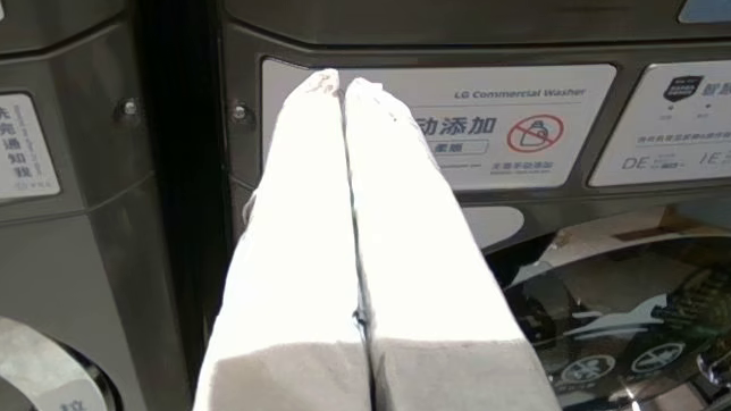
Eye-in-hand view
- Which is nearer to the camera, would you say: the spot at (504, 16) or the washer doors @ (670, 312)? Tell me briefly.
- Should be the spot at (504, 16).
- Is the spot at (20, 284) more distant from the camera than 670 millimeters? (yes/no)
- no
- How much distance lies between the spot at (623, 277) and the washer doors @ (670, 312), point to point? Tell me briefly.
- That's roughly 107 millimeters.
- How far is it from the spot at (112, 165) over to the spot at (504, 16)? Tell me briefly.
- Roughly 246 millimeters in a straight line.
- Of the spot at (623, 277) and the spot at (112, 165), which one is farther from the camera? Tell me briefly.
- The spot at (623, 277) is the farther one.
- what depth is the spot at (459, 65) at
Tell me briefly.
- Its depth is about 401 millimeters.
- Please determine whether the spot at (720, 309) is closer to the camera than the spot at (586, 114). (yes/no)
- no
